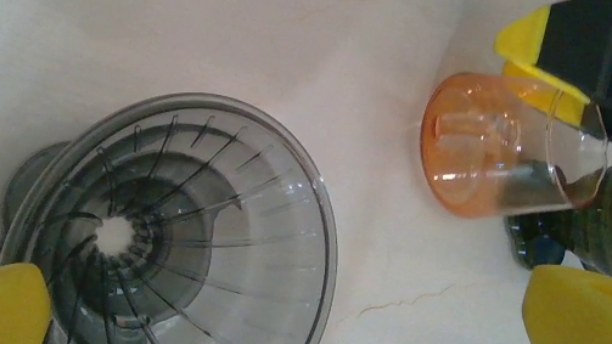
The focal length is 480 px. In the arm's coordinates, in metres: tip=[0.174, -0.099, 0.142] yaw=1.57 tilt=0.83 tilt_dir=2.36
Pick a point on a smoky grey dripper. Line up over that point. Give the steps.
Smoky grey dripper: at (168, 246)
Spot straight below the gripper: (99, 226)
Offset right in the picture ≈ 0.027 m
Offset up in the picture ≈ -0.010 m
Picture right, in the arm's axes = (cos(yaw), sin(yaw)) = (cos(1.57), sin(1.57)) = (0.001, 1.000)
Picture up, in the arm's axes = (-sin(yaw), cos(yaw)) = (-1.000, 0.001)
Move = offset right × picture right + offset up × picture up = 0.027 × (0.001, 1.000) + (-0.010) × (-1.000, 0.001) = (0.010, 0.027) m
Target = tip + move = (0.174, -0.099) + (0.010, 0.027) = (0.184, -0.072) m
Distance to move = √(0.010² + 0.027²) = 0.029 m
Lined up already (within 0.02 m)? 0.029 ≥ 0.02, so no
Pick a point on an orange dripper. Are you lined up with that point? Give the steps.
Orange dripper: at (490, 161)
Spot straight below the gripper: (99, 226)
Offset right in the picture ≈ 0.233 m
Offset up in the picture ≈ 0.024 m
Picture right, in the arm's axes = (cos(yaw), sin(yaw)) = (cos(1.57), sin(1.57)) = (0.001, 1.000)
Picture up, in the arm's axes = (-sin(yaw), cos(yaw)) = (-1.000, 0.001)
Move = offset right × picture right + offset up × picture up = 0.233 × (0.001, 1.000) + 0.024 × (-1.000, 0.001) = (-0.024, 0.233) m
Target = tip + move = (0.174, -0.099) + (-0.024, 0.233) = (0.150, 0.134) m
Distance to move = √((-0.024)² + 0.233²) = 0.234 m
Lined up (within 0.02 m)? 0.234 ≥ 0.02, so no
